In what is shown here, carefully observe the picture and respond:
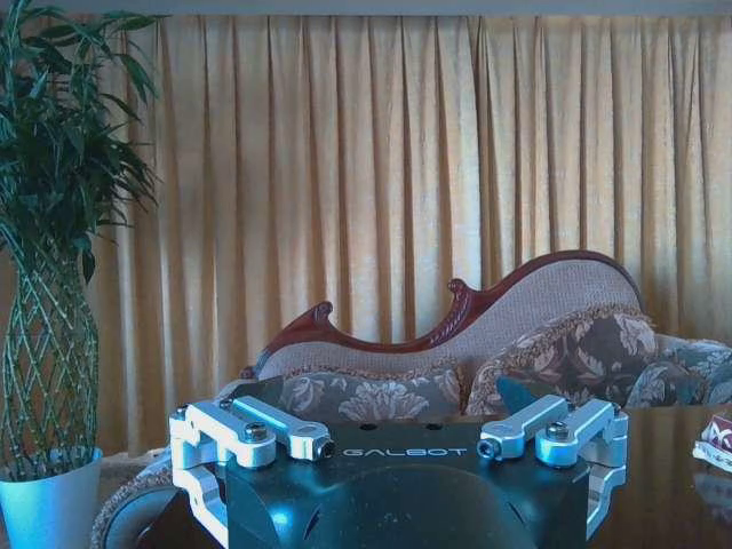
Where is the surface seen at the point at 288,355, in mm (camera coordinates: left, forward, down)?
(318, 1796, 300)

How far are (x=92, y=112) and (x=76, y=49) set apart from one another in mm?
363

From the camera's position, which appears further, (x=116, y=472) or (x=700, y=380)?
(x=116, y=472)

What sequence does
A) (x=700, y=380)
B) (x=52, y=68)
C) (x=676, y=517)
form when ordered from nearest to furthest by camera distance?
(x=676, y=517), (x=700, y=380), (x=52, y=68)

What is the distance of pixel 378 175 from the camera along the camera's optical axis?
93.97 inches

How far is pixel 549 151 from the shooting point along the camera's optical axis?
8.105ft

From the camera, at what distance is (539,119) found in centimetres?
246.0

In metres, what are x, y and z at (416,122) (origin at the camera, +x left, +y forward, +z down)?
(-0.256, 2.387, -0.833)

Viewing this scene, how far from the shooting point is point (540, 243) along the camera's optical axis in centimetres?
248.5

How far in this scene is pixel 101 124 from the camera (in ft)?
5.805

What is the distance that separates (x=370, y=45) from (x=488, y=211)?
1082mm

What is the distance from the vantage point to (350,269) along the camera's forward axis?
94.60 inches

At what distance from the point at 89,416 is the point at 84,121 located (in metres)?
1.130

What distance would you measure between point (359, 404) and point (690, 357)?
3.785 ft

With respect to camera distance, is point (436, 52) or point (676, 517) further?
point (436, 52)

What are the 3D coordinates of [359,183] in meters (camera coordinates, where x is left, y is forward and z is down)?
(0.047, 2.384, -0.509)

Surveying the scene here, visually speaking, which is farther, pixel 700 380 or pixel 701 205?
pixel 701 205

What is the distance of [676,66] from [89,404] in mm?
3345

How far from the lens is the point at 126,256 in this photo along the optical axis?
7.593ft

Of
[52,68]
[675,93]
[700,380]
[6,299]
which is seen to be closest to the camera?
[700,380]

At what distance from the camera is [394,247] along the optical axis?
2400 mm

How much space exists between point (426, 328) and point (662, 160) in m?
1.629

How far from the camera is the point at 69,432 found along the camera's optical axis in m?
1.713
